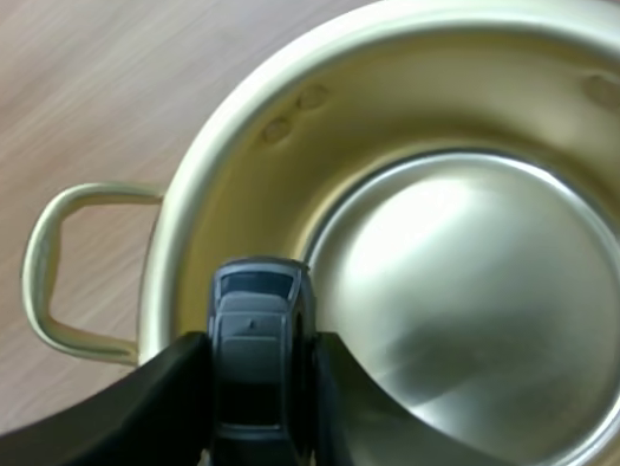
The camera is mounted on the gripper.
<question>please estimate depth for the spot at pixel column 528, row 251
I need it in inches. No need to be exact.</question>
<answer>6</answer>
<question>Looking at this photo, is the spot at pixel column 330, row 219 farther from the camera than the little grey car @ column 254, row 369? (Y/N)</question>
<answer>Y</answer>
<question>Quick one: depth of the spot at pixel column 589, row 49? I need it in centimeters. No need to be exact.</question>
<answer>10</answer>
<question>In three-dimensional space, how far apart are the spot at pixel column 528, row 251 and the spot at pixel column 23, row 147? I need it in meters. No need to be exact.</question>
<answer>0.31</answer>
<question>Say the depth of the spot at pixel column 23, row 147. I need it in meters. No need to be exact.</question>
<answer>0.30</answer>
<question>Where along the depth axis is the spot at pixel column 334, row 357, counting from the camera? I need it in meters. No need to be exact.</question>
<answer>0.10</answer>
